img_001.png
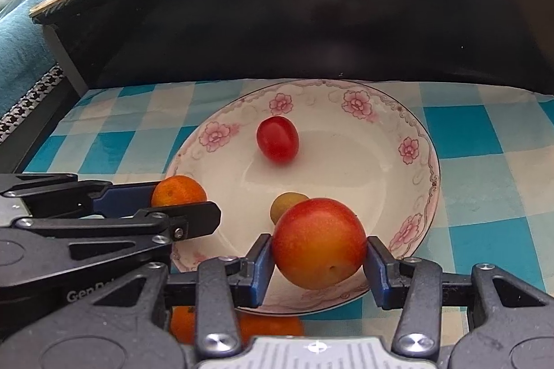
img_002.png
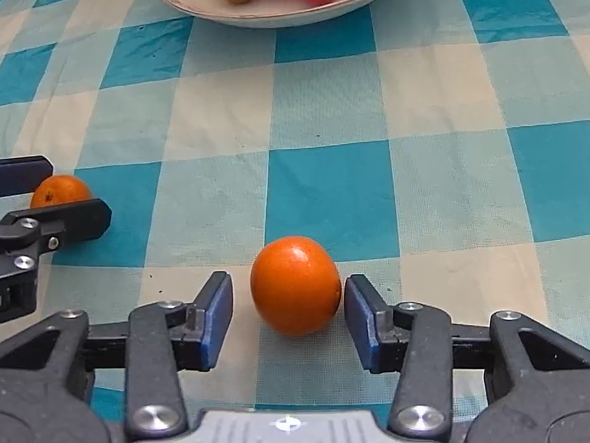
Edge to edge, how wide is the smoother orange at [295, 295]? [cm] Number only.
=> 2.8
